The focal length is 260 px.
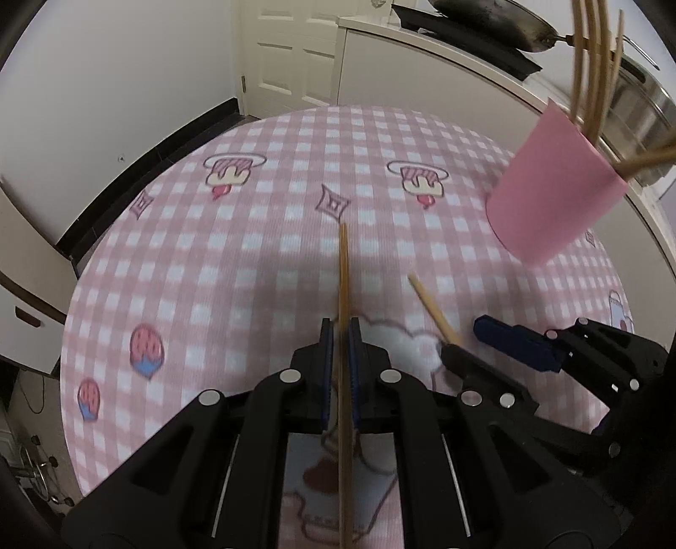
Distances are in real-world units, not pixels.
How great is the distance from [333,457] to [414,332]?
0.081 meters

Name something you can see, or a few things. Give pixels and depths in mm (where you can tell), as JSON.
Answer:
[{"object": "wooden chopstick", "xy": [343, 270], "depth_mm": 151}, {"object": "white door", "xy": [295, 50], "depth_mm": 884}, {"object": "white counter", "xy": [422, 58], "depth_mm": 311}, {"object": "pink checked tablecloth", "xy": [237, 253], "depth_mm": 150}, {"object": "steel pot", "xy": [646, 101]}, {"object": "pan", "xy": [485, 25]}]

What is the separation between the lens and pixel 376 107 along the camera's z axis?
0.828 feet

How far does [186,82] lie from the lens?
95.1 cm

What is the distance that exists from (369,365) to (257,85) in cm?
154.4

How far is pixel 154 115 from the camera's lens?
3.053ft

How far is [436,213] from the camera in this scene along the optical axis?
0.182 m

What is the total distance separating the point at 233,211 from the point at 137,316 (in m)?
0.095

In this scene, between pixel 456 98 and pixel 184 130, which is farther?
pixel 184 130

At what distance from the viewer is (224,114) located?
51.94 inches

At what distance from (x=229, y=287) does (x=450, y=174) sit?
19.5cm

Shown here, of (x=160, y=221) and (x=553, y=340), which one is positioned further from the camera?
(x=160, y=221)

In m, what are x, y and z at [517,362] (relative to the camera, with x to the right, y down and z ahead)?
(0.115, 0.066, 0.132)

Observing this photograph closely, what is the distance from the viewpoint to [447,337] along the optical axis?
0.448 ft

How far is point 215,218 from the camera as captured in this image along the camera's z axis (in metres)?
0.161

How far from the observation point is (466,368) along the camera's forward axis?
0.359ft

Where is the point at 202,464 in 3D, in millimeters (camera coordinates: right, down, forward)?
(-33, 49, 42)

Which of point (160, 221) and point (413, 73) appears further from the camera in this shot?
point (413, 73)
